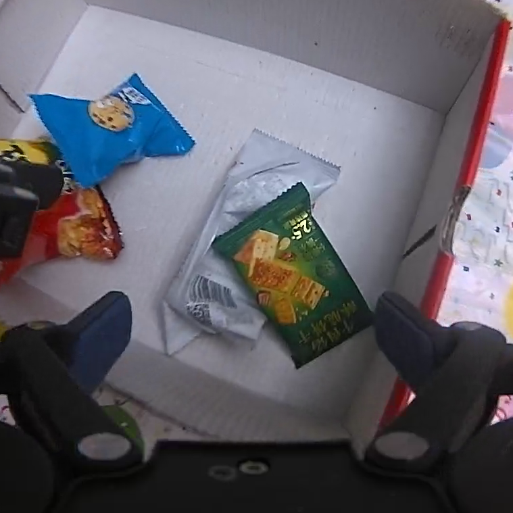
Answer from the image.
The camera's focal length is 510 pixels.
- Someone wants to drag the green cracker packet at (278,250) to the blue cookie packet at (128,125). Do they drag it right or left in the picture?
- left
- Tell me whether the green cracker packet at (278,250) needs to go down or up in the image to reach the blue cookie packet at (128,125).
- up
- Does the width of the green cracker packet at (278,250) fall short of 8 cm? Return a boolean.
- true
